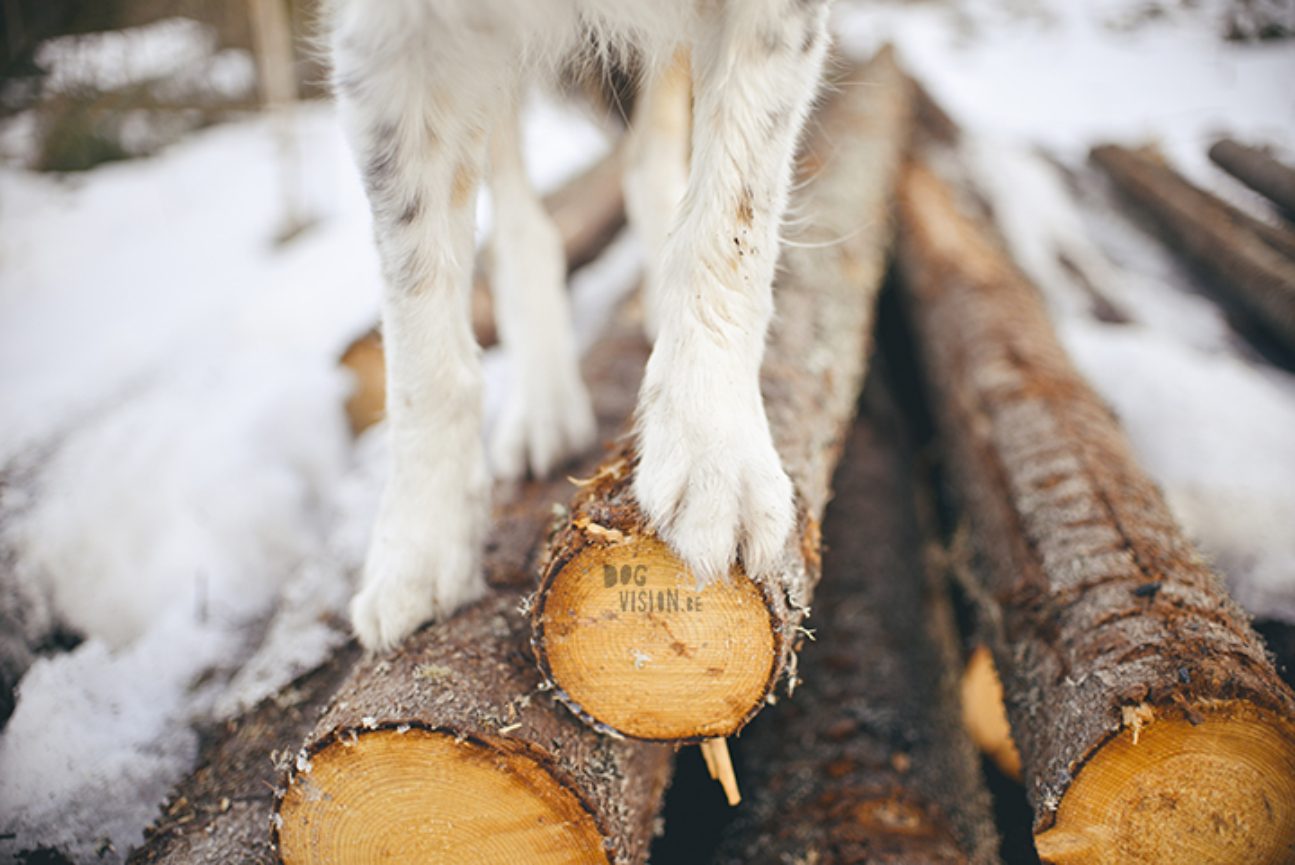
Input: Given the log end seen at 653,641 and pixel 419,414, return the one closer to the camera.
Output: log end seen at 653,641
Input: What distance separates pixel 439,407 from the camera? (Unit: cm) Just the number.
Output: 45.8
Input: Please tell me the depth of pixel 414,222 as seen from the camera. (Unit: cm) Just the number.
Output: 42.7
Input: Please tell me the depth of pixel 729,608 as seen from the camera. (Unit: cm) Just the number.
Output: 34.7
